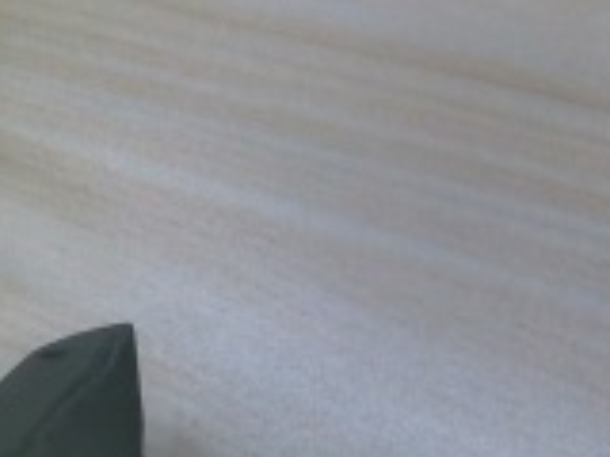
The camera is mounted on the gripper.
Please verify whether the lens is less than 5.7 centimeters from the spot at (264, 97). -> no
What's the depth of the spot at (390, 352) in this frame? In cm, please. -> 11.6 centimeters
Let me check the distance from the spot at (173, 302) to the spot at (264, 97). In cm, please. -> 3.9 centimeters
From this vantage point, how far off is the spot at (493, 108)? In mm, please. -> 135 millimeters
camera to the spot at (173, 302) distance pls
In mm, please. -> 124 millimeters
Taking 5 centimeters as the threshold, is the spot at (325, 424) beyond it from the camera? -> yes
